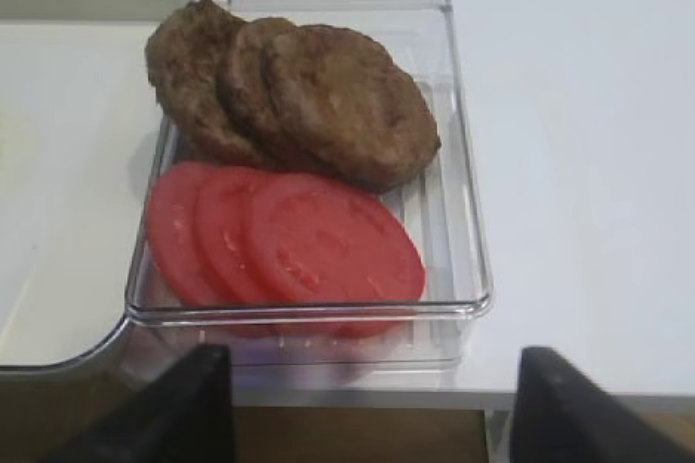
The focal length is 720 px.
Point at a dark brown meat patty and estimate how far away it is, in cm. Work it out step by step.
Location: (187, 46)
Opposite edges: (186, 7), (221, 160)
Span in pixels = sqrt((221 - 186)^2 + (160 - 7)^2) = 157 px
Real span ≈ 7.2 cm
Depth = focal length * real span / span in pixels = 720 * 7.2 / 157 = 33.0 cm
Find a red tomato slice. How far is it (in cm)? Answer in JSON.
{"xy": [171, 212], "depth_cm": 28.2}
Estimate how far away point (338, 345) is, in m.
0.279
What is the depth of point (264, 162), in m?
0.319
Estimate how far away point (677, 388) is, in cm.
29.4
